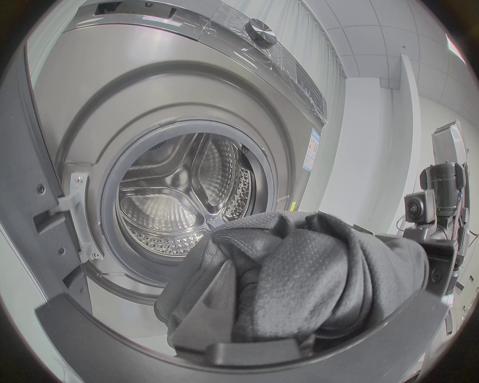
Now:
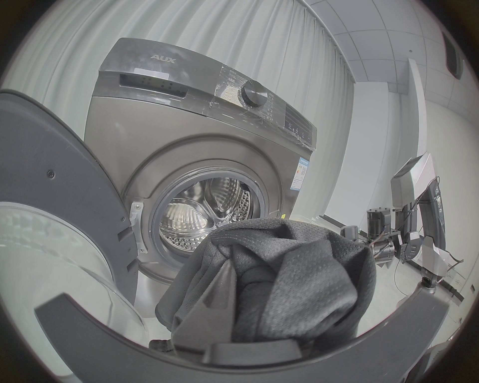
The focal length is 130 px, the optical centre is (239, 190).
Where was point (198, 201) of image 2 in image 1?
[184, 192]
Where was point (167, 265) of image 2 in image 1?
[137, 278]
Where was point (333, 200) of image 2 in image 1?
[327, 194]
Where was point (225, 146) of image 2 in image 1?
[221, 88]
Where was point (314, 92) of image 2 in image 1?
hidden
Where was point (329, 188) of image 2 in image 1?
[323, 182]
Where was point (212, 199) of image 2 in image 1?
[201, 190]
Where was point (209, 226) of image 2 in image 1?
[198, 223]
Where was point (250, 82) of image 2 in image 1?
[256, 21]
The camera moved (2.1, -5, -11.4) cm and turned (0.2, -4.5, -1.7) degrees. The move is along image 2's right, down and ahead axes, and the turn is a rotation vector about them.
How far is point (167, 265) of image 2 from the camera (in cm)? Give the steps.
Match in image 1: (137, 278)
Lens distortion: too large to triangulate
Estimated depth: about 29.0 cm
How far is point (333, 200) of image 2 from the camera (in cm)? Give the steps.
Match in image 1: (327, 194)
Lens distortion: too large to triangulate
Estimated depth: about 206.5 cm
